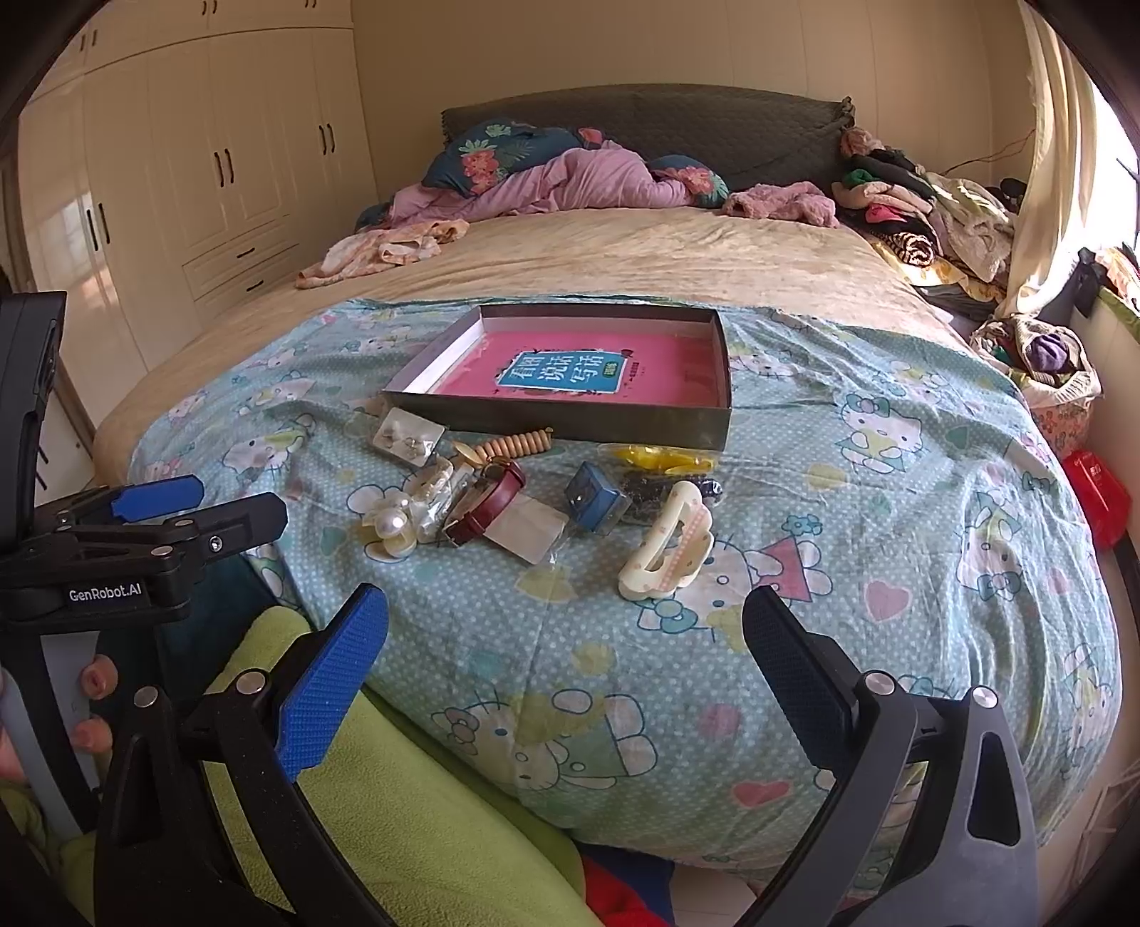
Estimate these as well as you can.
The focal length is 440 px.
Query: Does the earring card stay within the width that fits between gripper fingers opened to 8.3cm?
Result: yes
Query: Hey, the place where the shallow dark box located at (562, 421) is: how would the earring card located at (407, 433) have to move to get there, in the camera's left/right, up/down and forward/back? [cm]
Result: right 13.4cm, then up 0.7cm, then back 1.6cm
